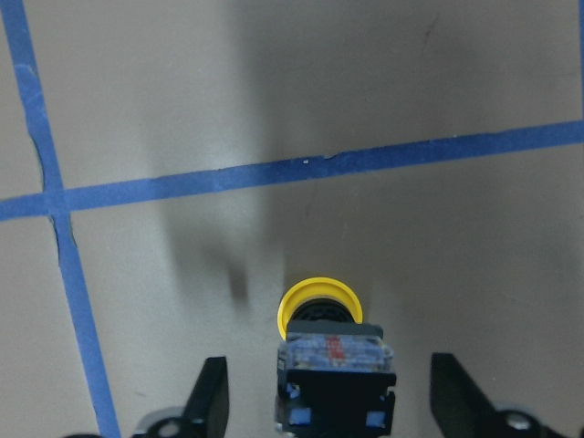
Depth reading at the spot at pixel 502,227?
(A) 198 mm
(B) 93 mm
(A)
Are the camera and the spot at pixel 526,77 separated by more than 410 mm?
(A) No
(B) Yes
(A)
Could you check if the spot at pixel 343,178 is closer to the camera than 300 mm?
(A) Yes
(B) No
(A)
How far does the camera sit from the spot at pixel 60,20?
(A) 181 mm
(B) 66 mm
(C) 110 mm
(A)
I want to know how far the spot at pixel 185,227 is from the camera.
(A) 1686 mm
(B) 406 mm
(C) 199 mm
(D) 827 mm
(C)
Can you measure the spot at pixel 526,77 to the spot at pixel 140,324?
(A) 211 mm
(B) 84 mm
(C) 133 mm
(A)
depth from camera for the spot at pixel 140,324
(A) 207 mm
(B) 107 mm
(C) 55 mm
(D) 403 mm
(A)
